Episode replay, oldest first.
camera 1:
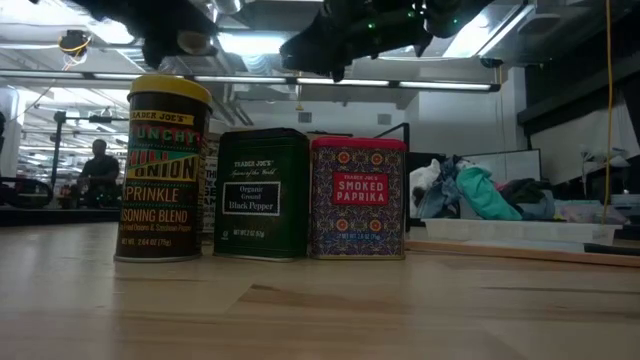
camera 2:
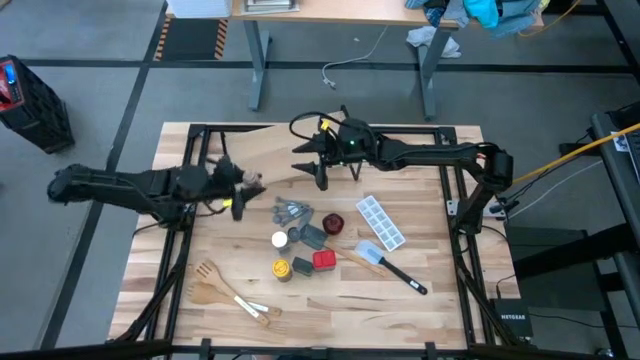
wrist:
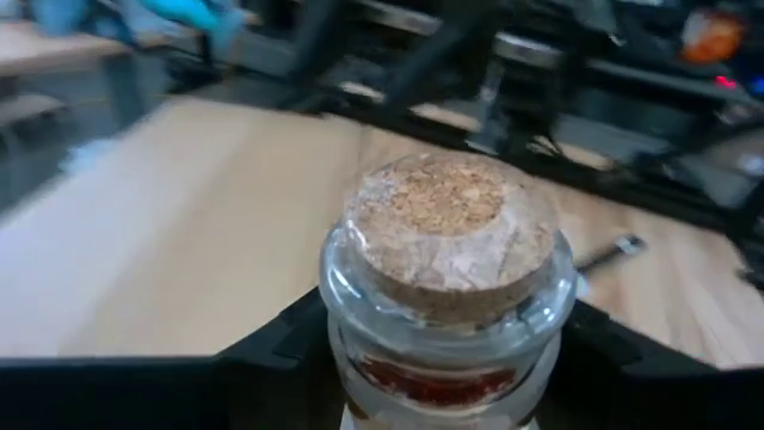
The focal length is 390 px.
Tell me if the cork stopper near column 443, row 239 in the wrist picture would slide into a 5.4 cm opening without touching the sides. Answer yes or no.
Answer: Yes.
